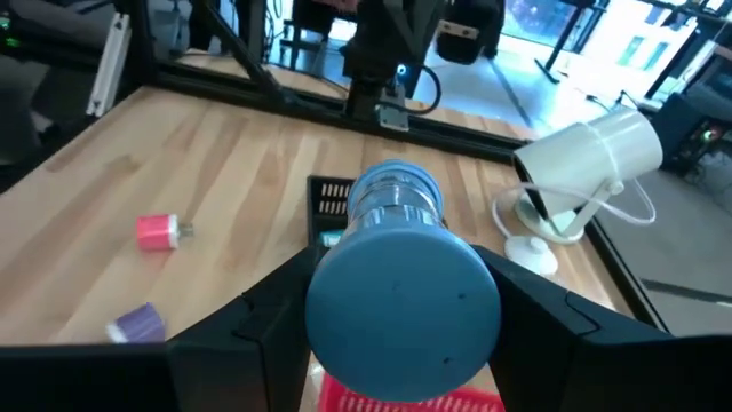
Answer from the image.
quick q: the surface at <523, 372> farther from cam than the surface at <512, 97>?
[A] No
[B] Yes
[A]
Compute the depth of the surface at <557, 93> in camera coordinates.
[A] 3.564m
[B] 5.722m
[A]
Camera-to-surface at <236, 205> range?
[A] 0.446m
[B] 0.238m
[A]
What is the true 3D distance from the surface at <22, 299> to the surface at <523, 372>?
[A] 0.396m
[B] 0.179m
[C] 0.266m
[A]
